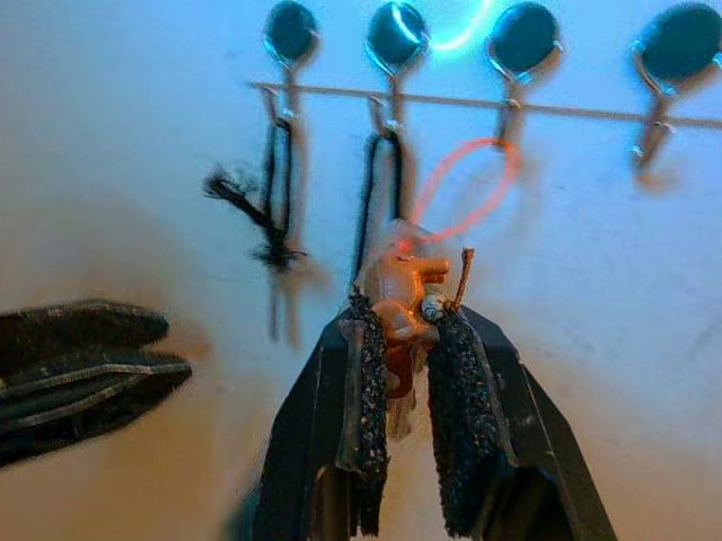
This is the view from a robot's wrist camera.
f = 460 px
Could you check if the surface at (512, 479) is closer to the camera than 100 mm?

yep

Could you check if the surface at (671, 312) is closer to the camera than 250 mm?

yep

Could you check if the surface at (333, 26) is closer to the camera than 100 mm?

nope

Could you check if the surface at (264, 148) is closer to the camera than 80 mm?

nope

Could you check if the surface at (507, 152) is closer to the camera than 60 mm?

nope

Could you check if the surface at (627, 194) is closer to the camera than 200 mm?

yep

